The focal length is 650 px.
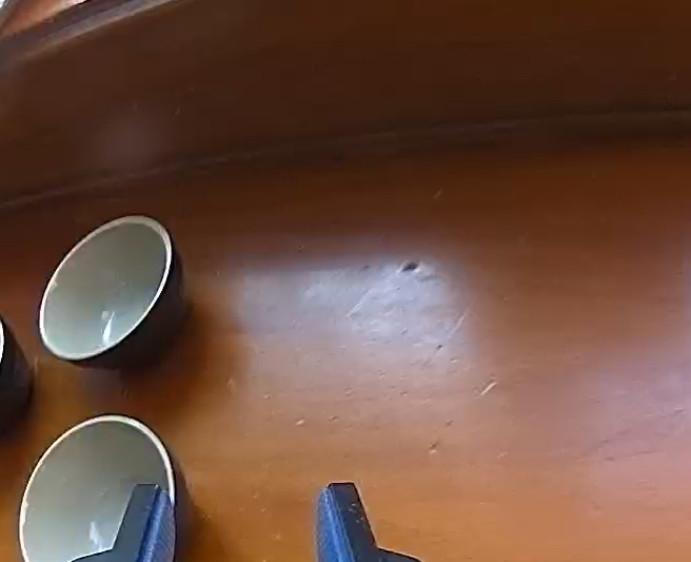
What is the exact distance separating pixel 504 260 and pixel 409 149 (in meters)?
0.065

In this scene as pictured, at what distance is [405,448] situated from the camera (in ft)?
0.619

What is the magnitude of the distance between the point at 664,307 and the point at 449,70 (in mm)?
106

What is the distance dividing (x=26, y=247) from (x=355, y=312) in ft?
0.635

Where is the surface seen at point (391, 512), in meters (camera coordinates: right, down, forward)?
(0.014, 0.066, 0.179)

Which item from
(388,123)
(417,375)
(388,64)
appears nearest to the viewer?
(417,375)

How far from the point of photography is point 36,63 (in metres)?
0.238

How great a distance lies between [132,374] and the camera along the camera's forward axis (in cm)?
24.0

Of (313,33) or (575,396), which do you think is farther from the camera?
(313,33)

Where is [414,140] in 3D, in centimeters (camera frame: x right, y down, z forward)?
(2.8, -5.4, 24.8)

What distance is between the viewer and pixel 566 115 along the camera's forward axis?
8.85 inches

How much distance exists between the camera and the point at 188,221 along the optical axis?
27.4cm

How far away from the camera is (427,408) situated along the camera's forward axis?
0.193 meters

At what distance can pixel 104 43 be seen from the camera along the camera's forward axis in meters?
0.226

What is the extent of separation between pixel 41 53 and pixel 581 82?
20.7cm

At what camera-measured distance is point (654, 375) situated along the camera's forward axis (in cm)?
17.4

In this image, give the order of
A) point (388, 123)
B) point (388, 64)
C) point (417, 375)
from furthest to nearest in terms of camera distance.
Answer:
point (388, 123), point (388, 64), point (417, 375)

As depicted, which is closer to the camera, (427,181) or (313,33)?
(313,33)

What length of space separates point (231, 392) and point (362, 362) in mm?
48

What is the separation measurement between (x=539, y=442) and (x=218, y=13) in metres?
0.173

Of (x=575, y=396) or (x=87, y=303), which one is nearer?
(x=575, y=396)

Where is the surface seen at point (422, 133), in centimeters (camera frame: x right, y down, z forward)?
(3.1, -5.7, 24.6)

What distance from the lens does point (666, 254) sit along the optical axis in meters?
0.191
